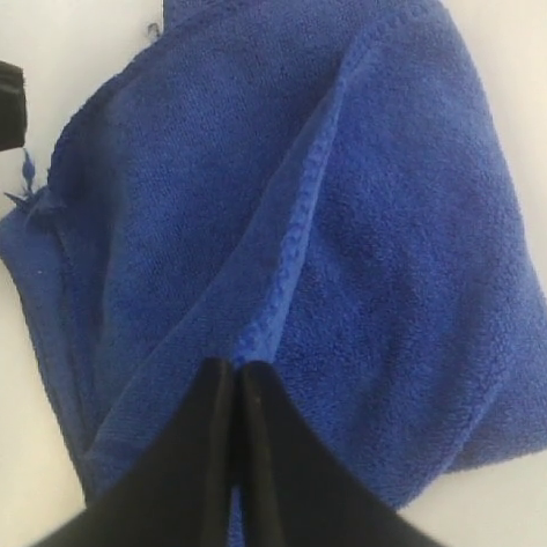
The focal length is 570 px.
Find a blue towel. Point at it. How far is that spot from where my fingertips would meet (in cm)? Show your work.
Where the fingertips would meet: at (231, 404), depth ≈ 12.0 cm
Blue towel: at (283, 191), depth ≈ 17.2 cm
Ahead = object depth - fingertip depth = 17.2 - 12.0 = 5.2 cm
Right of the fingertips ≈ 1.6 cm
Down from the fingertips ≈ -5.1 cm
Total distance = √(ahead² + right² + down²) = √(5.2² + 1.6² + (-5.1)²) = 7.5 cm
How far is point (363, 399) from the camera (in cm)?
16.9
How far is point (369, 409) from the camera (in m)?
0.168
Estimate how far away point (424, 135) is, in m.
0.177
